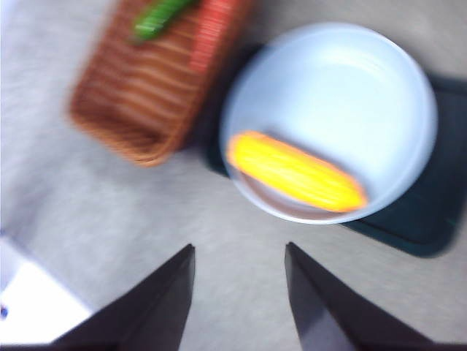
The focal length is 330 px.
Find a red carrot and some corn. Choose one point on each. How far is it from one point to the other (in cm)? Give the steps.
Red carrot: at (216, 11), depth ≈ 36.4 cm
Corn: at (303, 177), depth ≈ 29.8 cm
Gap in the image plane ≈ 20.1 cm
Depth gap = 36.4 - 29.8 = 6.6 cm
Total distance = sqrt(gap in the image plane^2 + depth gap^2) = sqrt(20.1^2 + 6.6^2) = 21.2 cm
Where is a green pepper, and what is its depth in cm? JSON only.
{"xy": [161, 12], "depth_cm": 43.0}
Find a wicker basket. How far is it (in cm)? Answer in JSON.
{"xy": [139, 96], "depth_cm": 45.3}
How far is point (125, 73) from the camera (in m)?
0.468
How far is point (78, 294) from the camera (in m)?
0.434
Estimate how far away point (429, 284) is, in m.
0.279
